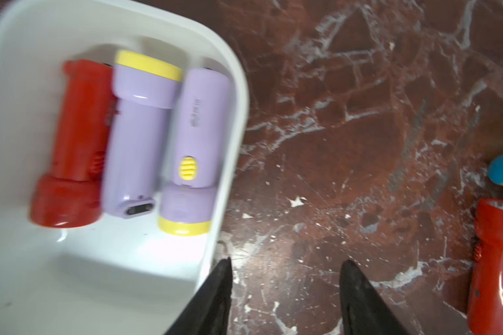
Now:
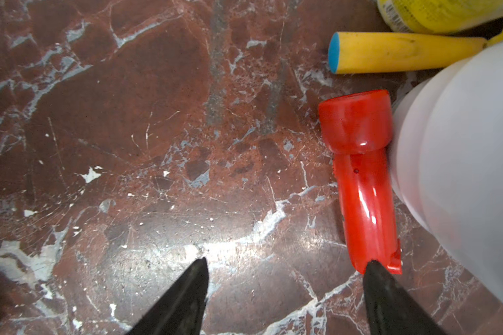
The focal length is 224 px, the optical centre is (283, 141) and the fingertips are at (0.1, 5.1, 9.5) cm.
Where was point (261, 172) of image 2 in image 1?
[414, 236]
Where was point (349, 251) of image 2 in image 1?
[471, 319]
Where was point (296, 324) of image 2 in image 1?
out of view
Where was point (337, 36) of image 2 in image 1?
out of view
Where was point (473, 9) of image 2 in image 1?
out of view
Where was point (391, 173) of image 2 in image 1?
out of view
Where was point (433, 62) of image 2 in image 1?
out of view
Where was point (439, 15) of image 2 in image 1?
out of view
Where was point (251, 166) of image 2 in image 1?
[408, 229]
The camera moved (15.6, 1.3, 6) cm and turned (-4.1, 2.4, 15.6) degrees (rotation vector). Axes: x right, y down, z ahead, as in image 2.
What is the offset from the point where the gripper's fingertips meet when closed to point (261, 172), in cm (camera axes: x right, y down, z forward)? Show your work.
Match in image 1: (414, 236)
Lens distortion: small
Corrected for the turn = (414, 236) rotated by (4.1, -2.4, -15.6) degrees = (417, 180)
Shift in x = 417 - 261 = 156 px
Pixels from centre = 417 - 283 = 134 px
Depth = (focal length · move right - pixels from centre · move ahead) / shift = (224 · 15.6 - 134 · 6) / 156 = (3494.4 - 804) / 156 = 2690.4 / 156 = 17.2 cm
Right of the camera ≈ -1.7 cm
Down from the camera ≈ 2.2 cm
Offset = (right, down, depth) - fingertips = (-1.7, 2.2, 17.2) - (0.1, 5.1, 9.5) = (-1.8, -2.9, 7.7) cm
Between the fingers? no
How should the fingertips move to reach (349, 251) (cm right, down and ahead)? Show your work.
Match in image 1: (471, 319)
Lens distortion: small
Corrected for the turn = (471, 319) rotated by (4.1, -2.4, -15.6) degrees = (483, 239)
Shift in x = 483 - 349 = 134 px
Pixels from centre = 483 - 283 = 200 px
Depth = (focal length · move right - pixels from centre · move ahead) / shift = (224 · 15.6 - 200 · 6) / 134 = (3494.4 - 1200) / 134 = 2294.4 / 134 = 17.1 cm
Right of the camera ≈ 5.0 cm
Down from the camera ≈ 7.8 cm
Offset = (right, down, depth) - fingertips = (5.0, 7.8, 17.1) - (0.1, 5.1, 9.5) = (4.9, 2.7, 7.6) cm
Between the fingers? no
